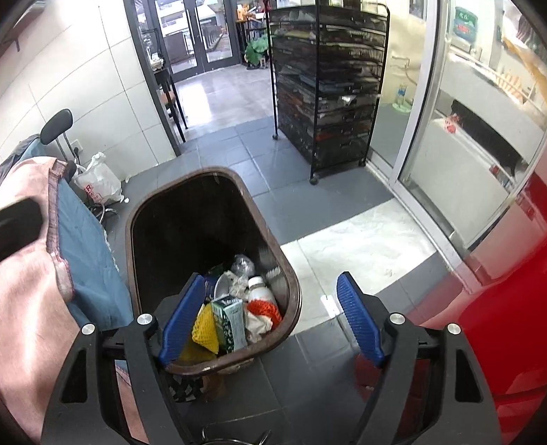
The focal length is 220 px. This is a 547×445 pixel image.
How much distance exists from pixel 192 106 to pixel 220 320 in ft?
8.418

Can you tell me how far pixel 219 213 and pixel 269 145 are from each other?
3.144ft

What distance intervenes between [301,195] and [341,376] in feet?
2.574

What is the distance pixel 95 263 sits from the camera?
1.109 ft

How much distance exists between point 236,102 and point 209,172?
2.146 meters

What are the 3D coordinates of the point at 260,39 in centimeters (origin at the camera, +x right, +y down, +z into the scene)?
(-11.0, -157.1, 136.1)

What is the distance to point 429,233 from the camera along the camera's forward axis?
2.618 ft

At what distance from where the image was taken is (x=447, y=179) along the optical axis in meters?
0.673

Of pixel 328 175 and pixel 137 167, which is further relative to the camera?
pixel 137 167

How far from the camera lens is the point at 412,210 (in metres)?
0.875

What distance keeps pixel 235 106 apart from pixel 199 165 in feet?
3.835

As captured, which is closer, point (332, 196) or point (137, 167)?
point (332, 196)

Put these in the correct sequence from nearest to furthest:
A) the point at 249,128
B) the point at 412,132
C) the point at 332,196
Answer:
the point at 412,132, the point at 332,196, the point at 249,128

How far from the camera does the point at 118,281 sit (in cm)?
38.4

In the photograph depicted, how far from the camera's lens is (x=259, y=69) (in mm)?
2920

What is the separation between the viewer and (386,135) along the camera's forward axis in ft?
4.006

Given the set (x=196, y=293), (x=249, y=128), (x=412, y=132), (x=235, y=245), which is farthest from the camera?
(x=249, y=128)

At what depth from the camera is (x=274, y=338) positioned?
7.72 inches

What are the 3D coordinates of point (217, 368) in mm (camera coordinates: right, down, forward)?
(-58, 152, 181)

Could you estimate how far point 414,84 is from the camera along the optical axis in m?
1.411

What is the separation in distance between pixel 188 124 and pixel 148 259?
201.6 cm

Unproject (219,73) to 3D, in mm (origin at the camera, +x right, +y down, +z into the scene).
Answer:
(-953, -2649, 3090)

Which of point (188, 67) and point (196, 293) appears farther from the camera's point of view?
point (188, 67)
